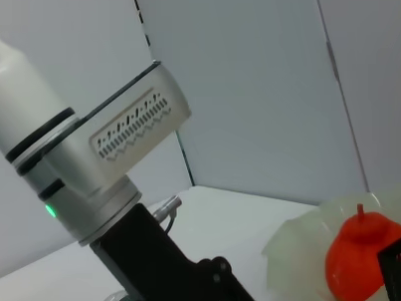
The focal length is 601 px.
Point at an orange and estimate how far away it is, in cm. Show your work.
Pixel: (359, 259)
Edge pixels: (337, 300), (384, 216)
Size in pixels = sqrt((384 - 337)**2 + (300 - 216)**2) = 96 px
Real size ~ 8.5 cm
Distance from the camera = focal length * real size / size in pixels = 601 * 8.5 / 96 = 53.2 cm
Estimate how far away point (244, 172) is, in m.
0.908
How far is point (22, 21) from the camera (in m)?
0.904
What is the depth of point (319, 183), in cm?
77.6
